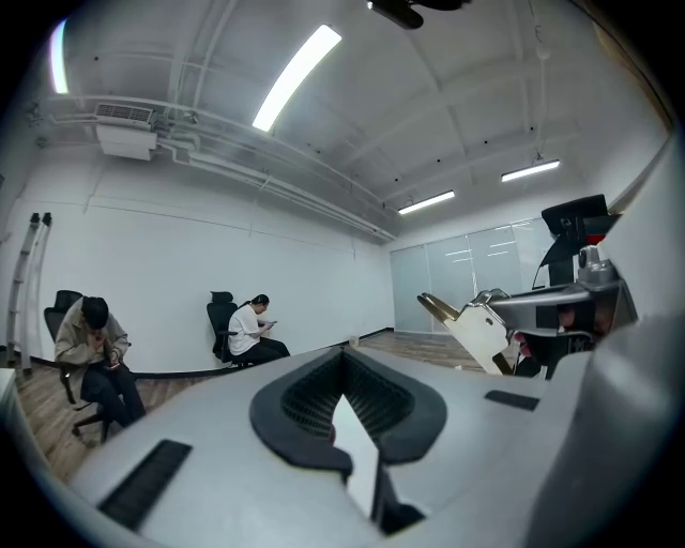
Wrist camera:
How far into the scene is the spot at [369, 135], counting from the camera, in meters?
2.330 m from the camera.
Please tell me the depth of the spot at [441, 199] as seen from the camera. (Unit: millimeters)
That's 2804 mm.
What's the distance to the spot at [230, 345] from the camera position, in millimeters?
Its depth is about 1469 mm.
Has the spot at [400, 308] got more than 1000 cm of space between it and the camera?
no
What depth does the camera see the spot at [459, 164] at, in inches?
Roughly 104.4 in from the viewpoint.
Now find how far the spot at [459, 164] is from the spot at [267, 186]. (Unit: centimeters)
Just about 386.7 cm.
